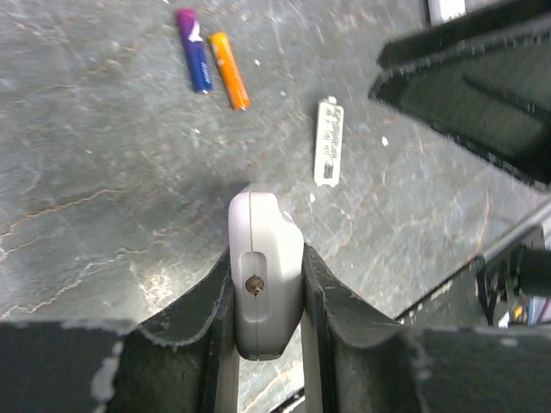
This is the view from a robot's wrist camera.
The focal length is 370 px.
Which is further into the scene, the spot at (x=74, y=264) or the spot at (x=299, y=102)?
The spot at (x=299, y=102)
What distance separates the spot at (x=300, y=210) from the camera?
256 millimeters
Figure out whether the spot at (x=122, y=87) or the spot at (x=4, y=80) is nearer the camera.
The spot at (x=4, y=80)
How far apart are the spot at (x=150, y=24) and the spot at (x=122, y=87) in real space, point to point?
38 millimeters
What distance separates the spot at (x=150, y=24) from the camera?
192 millimeters
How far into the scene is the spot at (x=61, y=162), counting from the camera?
167 millimeters
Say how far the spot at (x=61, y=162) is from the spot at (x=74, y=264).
47 millimeters
